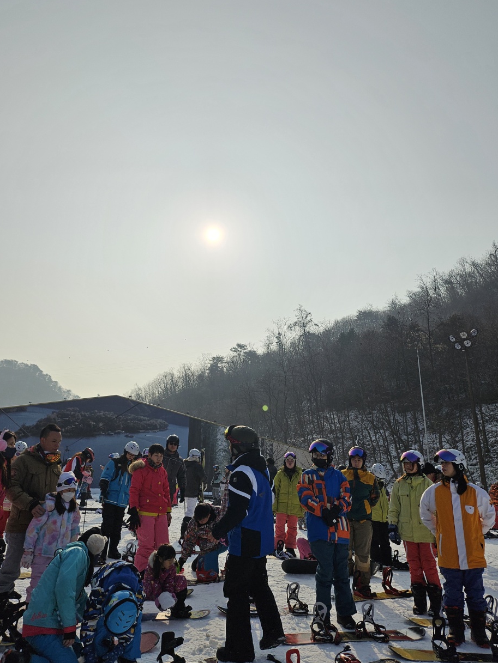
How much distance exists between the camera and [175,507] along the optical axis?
19.7 m

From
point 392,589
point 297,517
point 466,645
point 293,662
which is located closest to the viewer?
point 293,662

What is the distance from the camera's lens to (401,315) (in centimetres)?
4886

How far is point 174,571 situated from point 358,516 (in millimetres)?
2659

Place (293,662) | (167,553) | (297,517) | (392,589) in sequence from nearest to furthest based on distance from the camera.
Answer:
1. (293,662)
2. (167,553)
3. (392,589)
4. (297,517)

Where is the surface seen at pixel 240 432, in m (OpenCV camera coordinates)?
(-0.08, 0.95, 4.07)

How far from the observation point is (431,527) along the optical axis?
456cm

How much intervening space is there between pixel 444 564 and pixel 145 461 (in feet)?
13.8

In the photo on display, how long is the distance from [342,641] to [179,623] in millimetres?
1713

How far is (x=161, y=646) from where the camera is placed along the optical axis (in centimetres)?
370

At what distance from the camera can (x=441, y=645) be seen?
3961mm

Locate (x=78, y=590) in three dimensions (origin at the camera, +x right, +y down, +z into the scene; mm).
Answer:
(-1299, 1984, 3338)

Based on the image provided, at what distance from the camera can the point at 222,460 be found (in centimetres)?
3028

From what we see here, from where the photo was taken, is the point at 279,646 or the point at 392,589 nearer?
the point at 279,646

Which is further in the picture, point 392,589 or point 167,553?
point 392,589

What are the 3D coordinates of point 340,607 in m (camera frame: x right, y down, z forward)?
(0.95, 2.89, 4.59)

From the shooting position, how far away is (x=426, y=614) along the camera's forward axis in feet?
17.1

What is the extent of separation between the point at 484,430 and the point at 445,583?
29.9 m

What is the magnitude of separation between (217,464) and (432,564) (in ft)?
84.4

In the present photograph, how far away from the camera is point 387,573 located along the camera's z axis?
21.2 feet

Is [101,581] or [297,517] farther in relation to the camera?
[297,517]

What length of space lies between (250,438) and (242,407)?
148ft

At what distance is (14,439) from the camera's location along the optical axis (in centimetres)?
692
